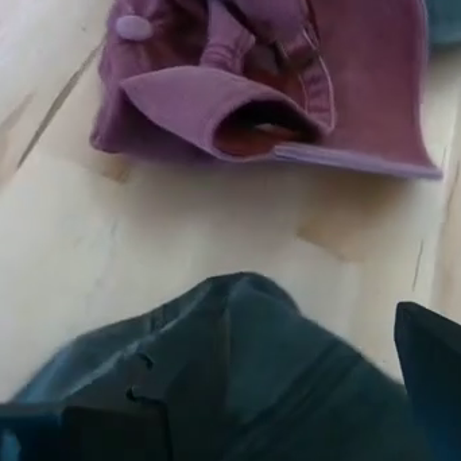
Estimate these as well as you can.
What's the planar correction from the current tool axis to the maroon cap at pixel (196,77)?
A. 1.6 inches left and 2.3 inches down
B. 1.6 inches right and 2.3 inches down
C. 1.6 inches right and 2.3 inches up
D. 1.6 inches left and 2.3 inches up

D

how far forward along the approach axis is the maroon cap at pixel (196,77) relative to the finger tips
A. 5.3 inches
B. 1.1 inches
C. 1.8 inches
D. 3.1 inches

D

